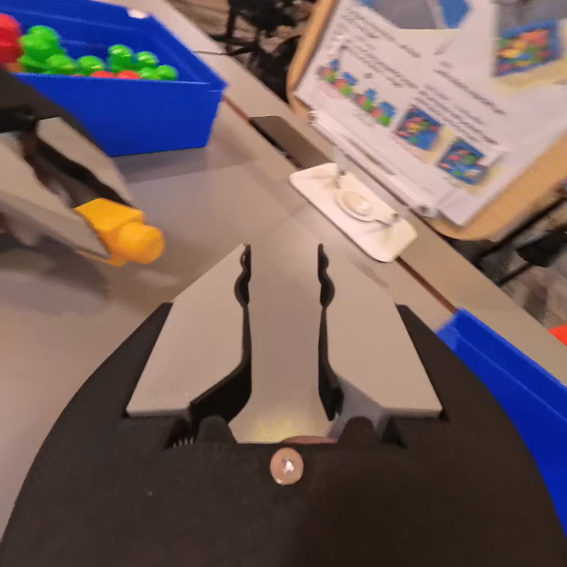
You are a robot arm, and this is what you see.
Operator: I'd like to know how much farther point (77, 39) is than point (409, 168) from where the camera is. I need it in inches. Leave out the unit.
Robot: 2.2
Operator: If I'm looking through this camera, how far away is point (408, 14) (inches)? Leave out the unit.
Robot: 11.4
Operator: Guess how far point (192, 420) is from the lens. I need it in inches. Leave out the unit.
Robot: 2.5
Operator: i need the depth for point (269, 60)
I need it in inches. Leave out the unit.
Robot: 100.2
